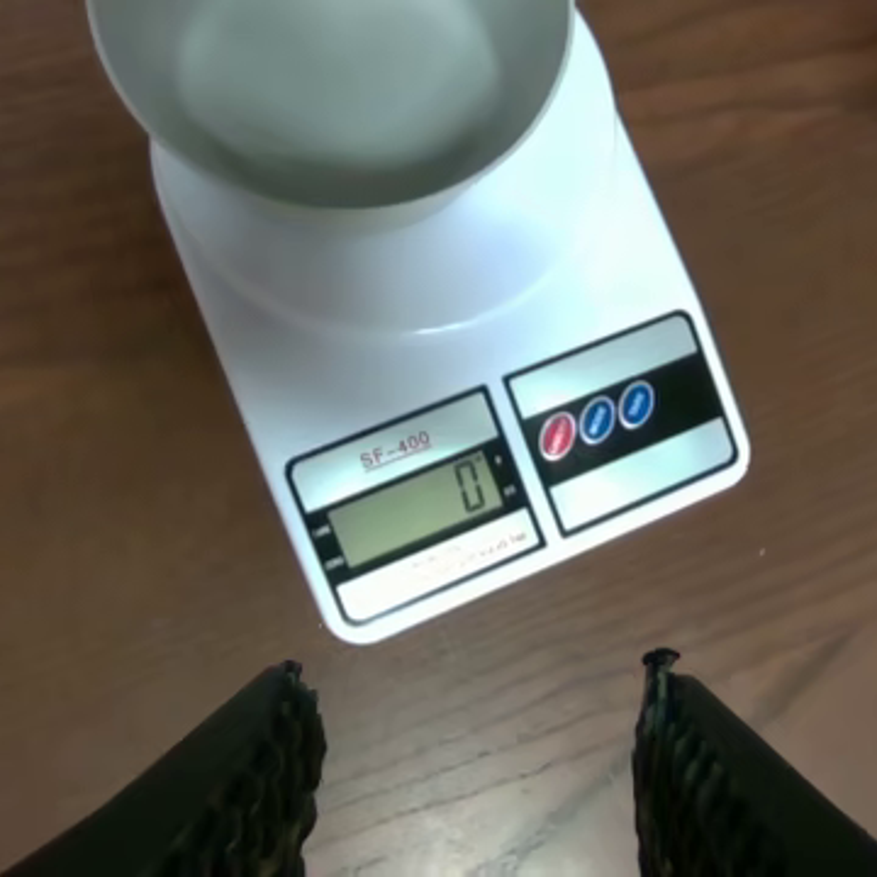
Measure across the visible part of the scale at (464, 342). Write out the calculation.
Physical size ≈ 15.0 cm
Opposite edges: (208, 330), (637, 164)
Apparent size = √((637 − 208)² + (330 − 164)²) = 460 px
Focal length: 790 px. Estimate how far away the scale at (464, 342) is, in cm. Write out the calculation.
Depth = focal length × physical size ÷ apparent size = 790 × 15.0 ÷ 460 = 25.8 cm
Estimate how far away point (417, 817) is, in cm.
25.3
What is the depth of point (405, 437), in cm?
24.7
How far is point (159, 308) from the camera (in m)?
0.261
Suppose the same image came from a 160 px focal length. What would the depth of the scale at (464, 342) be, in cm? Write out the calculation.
Depth = focal length × physical size ÷ apparent size = 160 × 15.0 ÷ 460 = 5.2 cm
